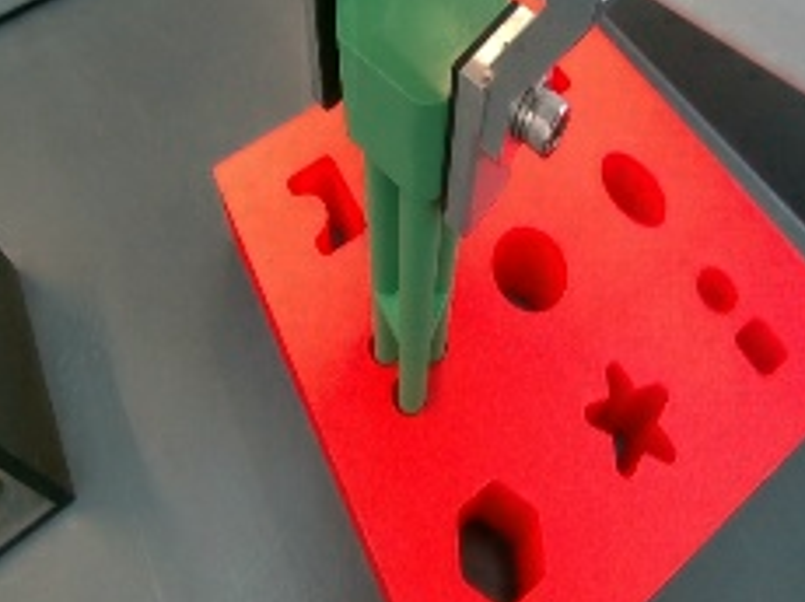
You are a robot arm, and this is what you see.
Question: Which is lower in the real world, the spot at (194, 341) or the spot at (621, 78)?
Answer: The one that's lower is the spot at (194, 341).

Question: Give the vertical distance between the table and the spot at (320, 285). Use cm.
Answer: Measured up from the table, the spot at (320, 285) is at 4.9 cm.

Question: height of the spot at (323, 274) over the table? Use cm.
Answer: Relative to the table, the height of the spot at (323, 274) is 5.0 cm.

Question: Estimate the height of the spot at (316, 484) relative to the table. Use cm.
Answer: Measured up from the table, the spot at (316, 484) is at 0.0 cm.

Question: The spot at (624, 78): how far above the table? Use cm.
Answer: Measured up from the table, the spot at (624, 78) is at 5.0 cm.

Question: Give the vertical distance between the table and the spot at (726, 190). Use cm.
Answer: The spot at (726, 190) is 5.0 cm above the table.

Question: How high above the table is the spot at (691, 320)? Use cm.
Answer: The spot at (691, 320) is 5.0 cm above the table.

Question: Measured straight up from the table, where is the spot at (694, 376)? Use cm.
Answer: Relative to the table, the height of the spot at (694, 376) is 5.0 cm.

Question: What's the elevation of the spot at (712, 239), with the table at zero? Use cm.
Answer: Measured up from the table, the spot at (712, 239) is at 5.0 cm.

